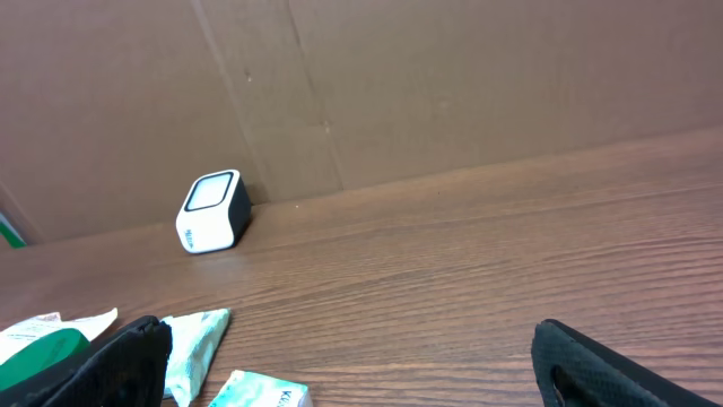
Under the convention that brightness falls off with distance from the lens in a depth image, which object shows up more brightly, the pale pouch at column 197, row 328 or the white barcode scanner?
The pale pouch.
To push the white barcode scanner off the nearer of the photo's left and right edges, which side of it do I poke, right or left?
Right.
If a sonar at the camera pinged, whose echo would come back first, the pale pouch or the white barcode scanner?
The pale pouch.
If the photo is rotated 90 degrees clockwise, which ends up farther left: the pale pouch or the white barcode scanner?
The pale pouch.
